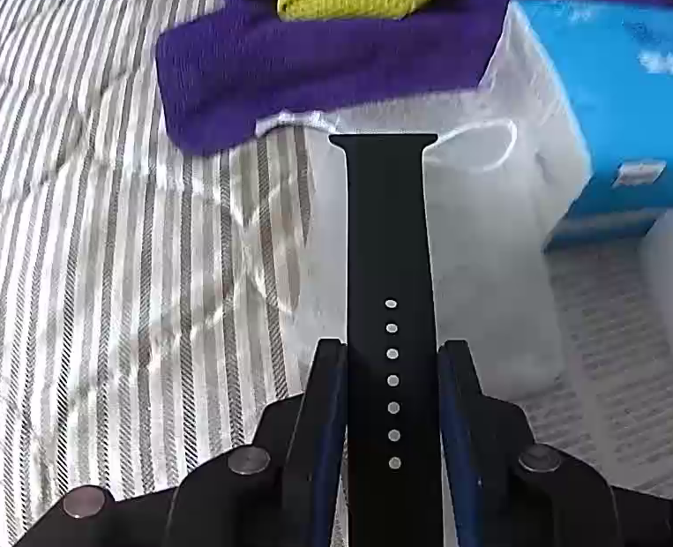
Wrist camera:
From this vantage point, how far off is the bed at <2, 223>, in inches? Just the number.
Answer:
8.1
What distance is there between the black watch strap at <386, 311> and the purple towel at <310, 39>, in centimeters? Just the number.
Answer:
12.8
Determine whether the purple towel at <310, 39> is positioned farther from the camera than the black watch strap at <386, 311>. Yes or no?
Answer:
Yes
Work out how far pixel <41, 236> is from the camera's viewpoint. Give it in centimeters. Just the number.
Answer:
20.2
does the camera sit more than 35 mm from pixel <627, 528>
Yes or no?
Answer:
Yes
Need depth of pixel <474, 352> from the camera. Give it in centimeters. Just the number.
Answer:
17.8
